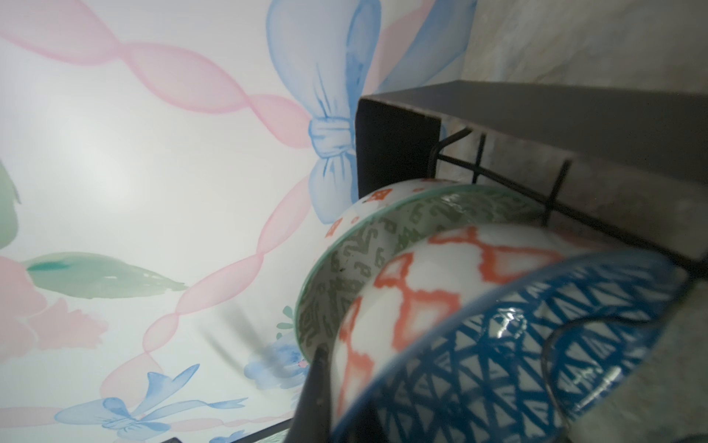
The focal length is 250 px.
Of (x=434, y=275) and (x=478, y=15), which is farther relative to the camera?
(x=478, y=15)

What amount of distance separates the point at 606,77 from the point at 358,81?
4.21 inches

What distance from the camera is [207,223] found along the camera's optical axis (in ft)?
0.585

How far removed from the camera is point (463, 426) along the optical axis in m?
0.119

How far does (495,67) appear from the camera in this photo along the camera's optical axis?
0.123m

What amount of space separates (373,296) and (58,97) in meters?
0.166

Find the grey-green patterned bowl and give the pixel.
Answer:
[344,260]

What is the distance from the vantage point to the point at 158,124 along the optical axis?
0.441 feet

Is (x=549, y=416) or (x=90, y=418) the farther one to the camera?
(x=90, y=418)

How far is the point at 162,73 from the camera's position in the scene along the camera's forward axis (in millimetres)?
122

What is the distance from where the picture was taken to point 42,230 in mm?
149

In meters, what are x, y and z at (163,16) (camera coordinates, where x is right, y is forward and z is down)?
(-0.076, 0.110, -0.086)

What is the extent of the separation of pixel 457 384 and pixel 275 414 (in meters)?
0.426

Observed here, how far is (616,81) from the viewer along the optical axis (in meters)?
0.083

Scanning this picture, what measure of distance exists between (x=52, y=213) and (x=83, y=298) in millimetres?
75

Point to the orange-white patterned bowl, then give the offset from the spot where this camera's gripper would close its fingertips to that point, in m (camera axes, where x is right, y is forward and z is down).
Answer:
(417,283), offset (0.022, -0.033, -0.036)

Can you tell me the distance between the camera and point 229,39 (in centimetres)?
12.2

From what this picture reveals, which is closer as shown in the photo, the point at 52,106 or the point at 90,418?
the point at 52,106

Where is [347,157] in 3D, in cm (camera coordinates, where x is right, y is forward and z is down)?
(0.9, 17.8, -4.4)
